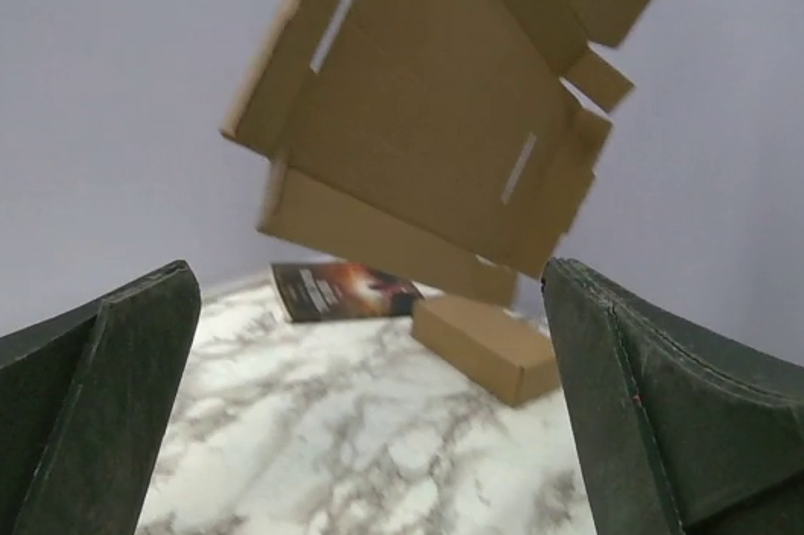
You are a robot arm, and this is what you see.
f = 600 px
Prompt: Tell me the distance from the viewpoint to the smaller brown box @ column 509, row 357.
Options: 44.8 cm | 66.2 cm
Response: 66.2 cm

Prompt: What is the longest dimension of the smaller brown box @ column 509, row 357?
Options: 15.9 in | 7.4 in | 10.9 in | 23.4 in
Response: 7.4 in

